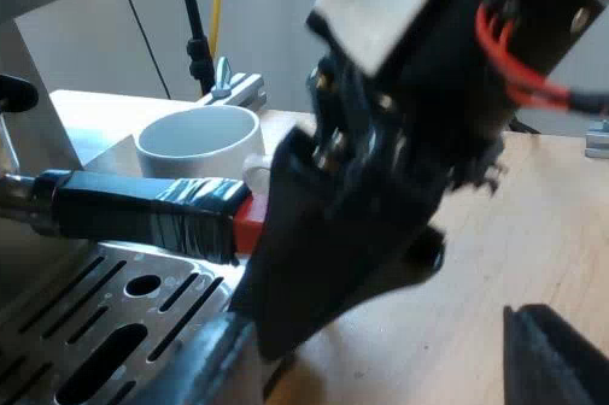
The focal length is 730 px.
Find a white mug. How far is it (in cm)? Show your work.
Pixel: (198, 142)
Endpoints: (135, 142), (262, 142)
Apparent size = 262 - 135 = 127 px
Actual size ≈ 8.2 cm
Distance from the camera = focal length · actual size / apparent size = 730 · 8.2 / 127 = 47.1 cm
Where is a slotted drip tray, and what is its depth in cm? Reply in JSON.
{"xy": [95, 320], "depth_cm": 37.6}
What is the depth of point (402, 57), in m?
0.21
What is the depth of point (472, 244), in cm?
50.4
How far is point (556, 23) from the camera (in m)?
0.20
